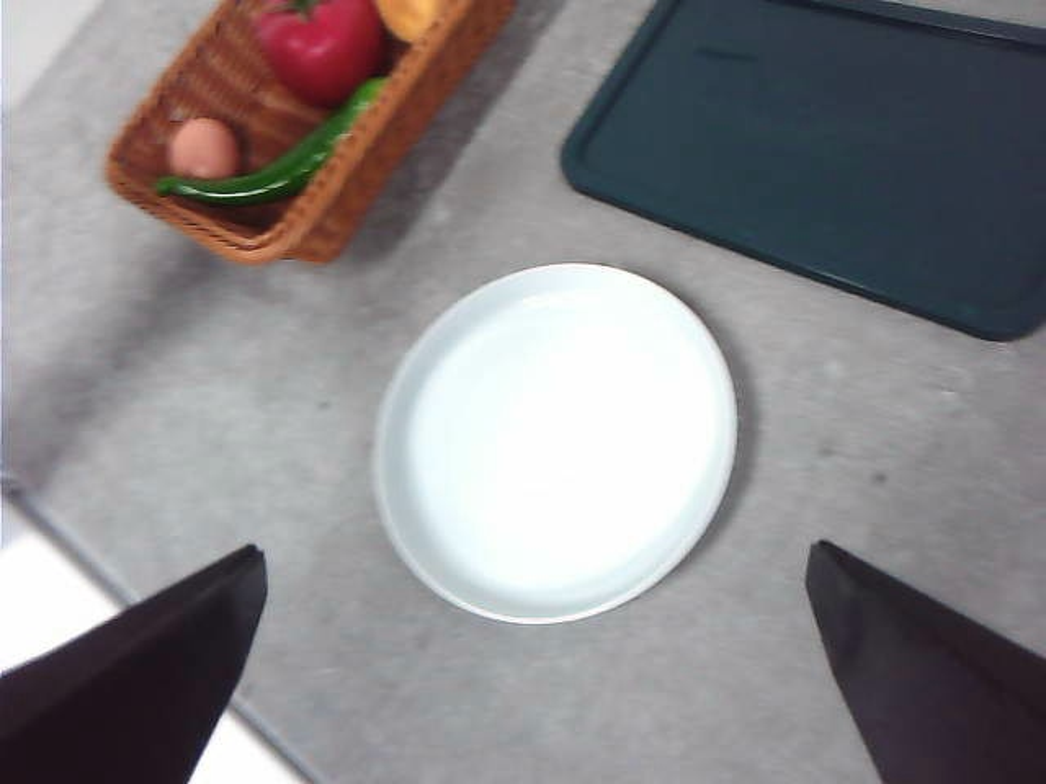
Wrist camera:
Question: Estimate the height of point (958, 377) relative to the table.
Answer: roughly 0.0 centimetres

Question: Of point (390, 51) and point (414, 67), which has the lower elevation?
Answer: point (390, 51)

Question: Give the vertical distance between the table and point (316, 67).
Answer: roughly 5.5 centimetres

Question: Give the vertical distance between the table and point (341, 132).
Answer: roughly 6.1 centimetres

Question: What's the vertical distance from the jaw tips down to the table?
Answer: roughly 23.4 centimetres

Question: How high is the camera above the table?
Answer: roughly 35.3 centimetres

